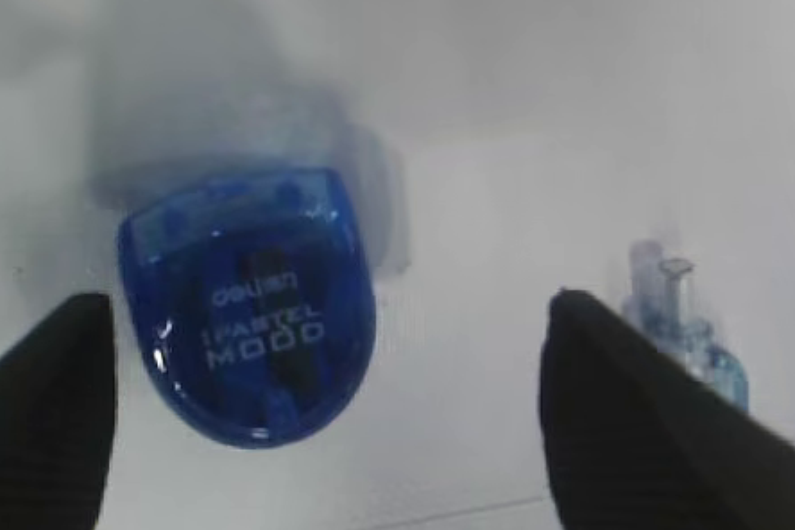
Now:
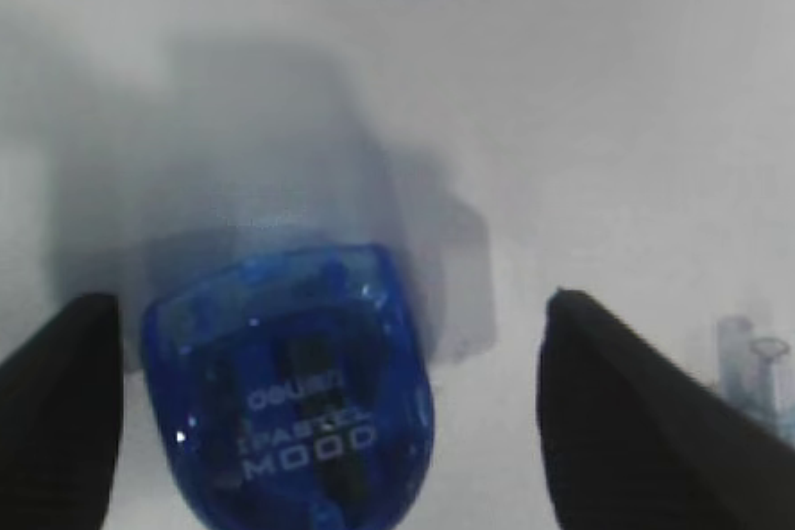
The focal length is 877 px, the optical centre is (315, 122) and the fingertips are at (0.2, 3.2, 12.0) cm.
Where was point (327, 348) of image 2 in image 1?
[282, 255]
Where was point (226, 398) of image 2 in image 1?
[192, 296]
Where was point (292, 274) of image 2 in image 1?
[252, 194]
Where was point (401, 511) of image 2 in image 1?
[346, 398]
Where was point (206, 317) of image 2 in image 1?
[175, 230]
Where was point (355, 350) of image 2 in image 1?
[308, 261]
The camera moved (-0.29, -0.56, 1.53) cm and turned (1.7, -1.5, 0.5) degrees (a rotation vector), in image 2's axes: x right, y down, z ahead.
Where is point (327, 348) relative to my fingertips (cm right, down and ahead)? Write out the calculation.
In image 1: (282, 255)
Lens distortion: small
Corrected for the turn = (282, 255) rotated by (-1.7, 1.5, -0.5) degrees = (306, 282)
Parallax in y = 282 - 348 = -66 px
Pixels from centre = 282 - 122 = 160 px
Depth = (focal length * move down - pixels from centre * move ahead) / parallax = (877 * (-0.56) - 160 * 1.53) / (-66) = (-491.12 - 244.8) / (-66) = -735.92 / (-66) = 11.2 cm
Right of the camera = (x - centre x) * depth / focal length = (327 - 315) * 11.2 / 877 = 0.2 cm
Down from the camera = (y - centre y) * depth / focal length = (348 - 122) * 11.2 / 877 = 2.9 cm
Offset = (right, down, depth) - fingertips = (0.2, 2.9, 11.2) - (0.2, 3.2, 12.0) = (0.0, -0.3, -0.8) cm
Between the fingers? yes
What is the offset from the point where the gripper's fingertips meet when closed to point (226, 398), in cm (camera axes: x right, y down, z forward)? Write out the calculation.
In image 1: (192, 296)
Lens distortion: small
Corrected for the turn = (192, 296) rotated by (-1.7, 1.5, -0.5) degrees = (216, 324)
Parallax in y = 324 - 398 = -74 px
Pixels from centre = 324 - 122 = 202 px
Depth = (focal length * move down - pixels from centre * move ahead) / parallax = (877 * (-0.56) - 202 * 1.53) / (-74) = (-491.12 - 309.06) / (-74) = -800.18 / (-74) = 10.8 cm
Right of the camera = (x - centre x) * depth / focal length = (226 - 315) * 10.8 / 877 = -1.1 cm
Down from the camera = (y - centre y) * depth / focal length = (398 - 122) * 10.8 / 877 = 3.4 cm
Offset = (right, down, depth) - fingertips = (-1.1, 3.4, 10.8) - (0.2, 3.2, 12.0) = (-1.3, 0.2, -1.2) cm
Between the fingers? yes
